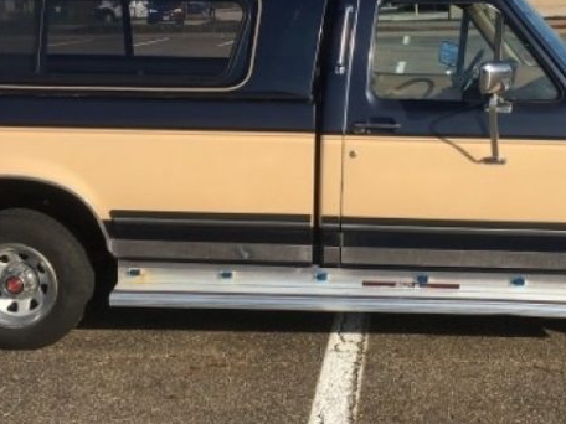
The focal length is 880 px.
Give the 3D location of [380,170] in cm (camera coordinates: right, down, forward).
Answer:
(48, -20, 429)

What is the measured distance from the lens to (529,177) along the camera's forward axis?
423 cm

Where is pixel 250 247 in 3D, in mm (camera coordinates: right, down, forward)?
(-166, 178, 4489)

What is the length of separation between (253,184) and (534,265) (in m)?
1.45

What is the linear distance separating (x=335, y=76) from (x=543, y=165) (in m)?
1.09

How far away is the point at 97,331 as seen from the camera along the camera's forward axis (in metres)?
4.92

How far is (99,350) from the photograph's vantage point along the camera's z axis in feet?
15.3

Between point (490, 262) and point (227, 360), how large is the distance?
1413 mm

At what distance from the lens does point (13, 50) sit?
14.7 ft

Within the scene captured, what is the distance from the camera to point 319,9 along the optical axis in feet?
14.3

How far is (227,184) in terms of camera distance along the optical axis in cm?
438

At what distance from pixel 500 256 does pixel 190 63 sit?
185 cm

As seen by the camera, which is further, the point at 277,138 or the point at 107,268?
the point at 107,268

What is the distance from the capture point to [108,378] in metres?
4.31

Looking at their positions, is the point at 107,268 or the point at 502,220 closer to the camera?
the point at 502,220

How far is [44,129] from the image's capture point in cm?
439

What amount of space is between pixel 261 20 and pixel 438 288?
1.61 m

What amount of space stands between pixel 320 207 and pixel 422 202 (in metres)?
0.50

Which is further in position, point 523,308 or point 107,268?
point 107,268

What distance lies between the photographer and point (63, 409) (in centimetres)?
401

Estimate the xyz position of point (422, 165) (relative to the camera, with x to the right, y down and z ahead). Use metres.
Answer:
(0.68, -0.23, 4.27)
